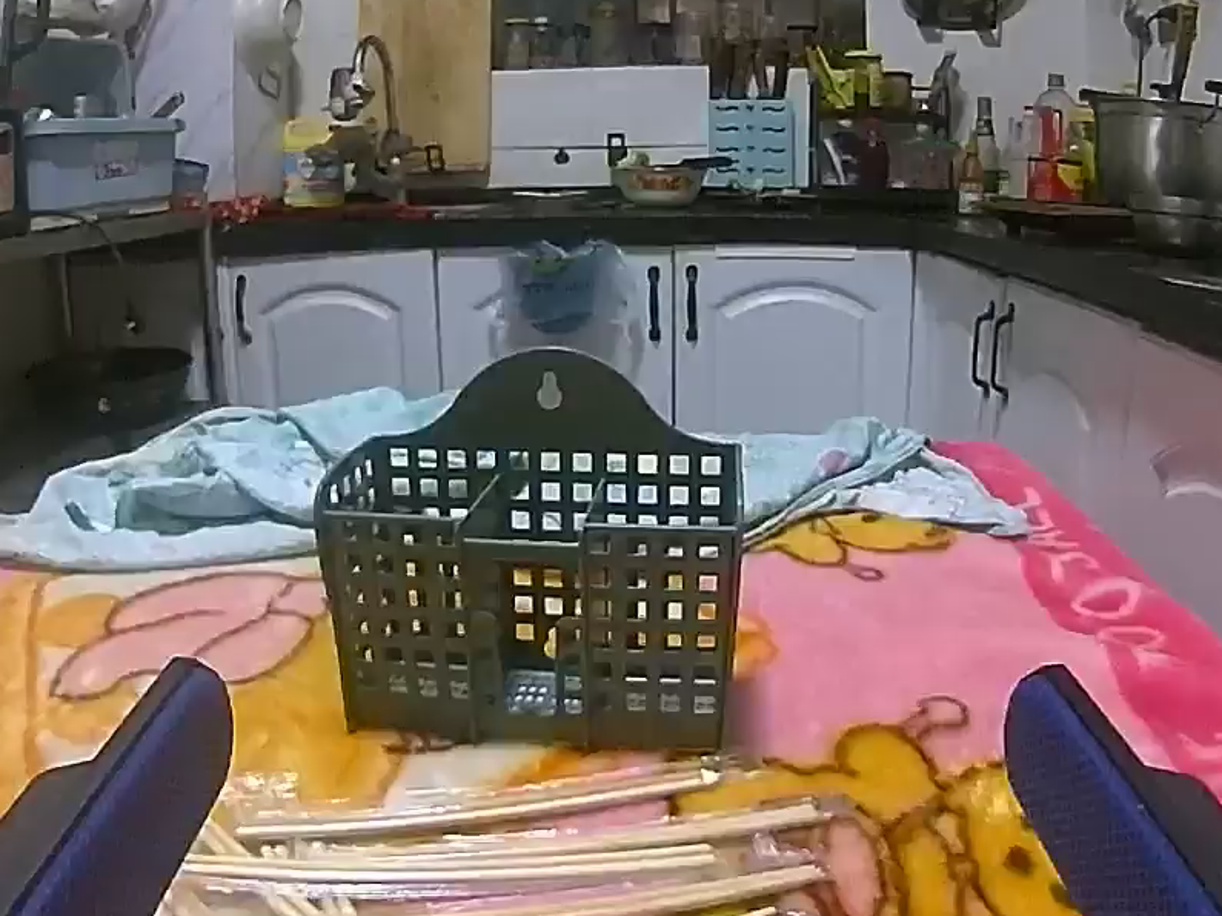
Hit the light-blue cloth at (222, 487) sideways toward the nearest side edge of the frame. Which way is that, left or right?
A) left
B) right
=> A)
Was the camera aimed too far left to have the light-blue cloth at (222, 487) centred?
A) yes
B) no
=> B)
